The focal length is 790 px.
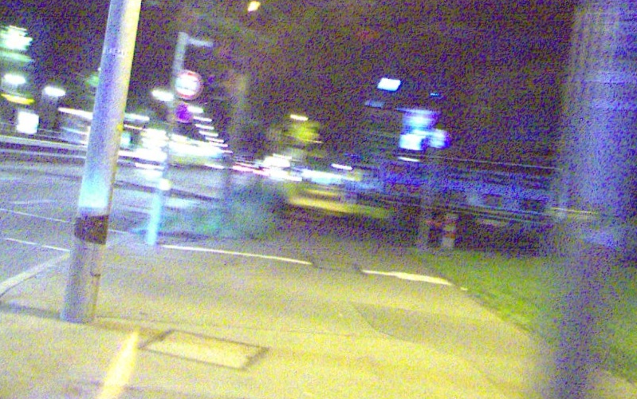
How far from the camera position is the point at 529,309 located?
11727 mm

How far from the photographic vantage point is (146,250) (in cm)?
1318

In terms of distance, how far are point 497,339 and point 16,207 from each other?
38.9ft

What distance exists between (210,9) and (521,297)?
11025mm

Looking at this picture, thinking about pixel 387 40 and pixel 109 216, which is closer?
pixel 109 216

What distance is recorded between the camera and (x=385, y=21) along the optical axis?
22.0 meters

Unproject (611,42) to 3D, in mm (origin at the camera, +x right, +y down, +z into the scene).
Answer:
(948, -502, 2787)

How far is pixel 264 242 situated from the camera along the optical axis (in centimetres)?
1703

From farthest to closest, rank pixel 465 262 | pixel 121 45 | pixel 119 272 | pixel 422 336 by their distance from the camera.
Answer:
pixel 465 262 > pixel 119 272 > pixel 422 336 > pixel 121 45

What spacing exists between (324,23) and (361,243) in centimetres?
651

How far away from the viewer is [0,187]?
21.7 meters

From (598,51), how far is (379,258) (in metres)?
14.6

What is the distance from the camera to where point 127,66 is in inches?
266

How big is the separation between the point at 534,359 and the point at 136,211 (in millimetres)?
15508

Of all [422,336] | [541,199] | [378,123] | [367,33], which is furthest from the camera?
[378,123]

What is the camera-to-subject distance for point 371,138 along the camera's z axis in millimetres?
65551

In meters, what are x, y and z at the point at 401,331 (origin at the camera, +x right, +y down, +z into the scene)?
(0.82, 1.32, 8.57)

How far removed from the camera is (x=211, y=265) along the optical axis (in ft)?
39.6

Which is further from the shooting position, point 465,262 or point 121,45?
point 465,262

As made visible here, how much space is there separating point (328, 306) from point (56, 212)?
1011 centimetres

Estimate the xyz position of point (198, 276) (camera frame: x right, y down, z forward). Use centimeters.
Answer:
(-162, 100, 1047)

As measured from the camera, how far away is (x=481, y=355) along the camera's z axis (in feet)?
26.5

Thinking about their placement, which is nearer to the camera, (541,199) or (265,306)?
(265,306)
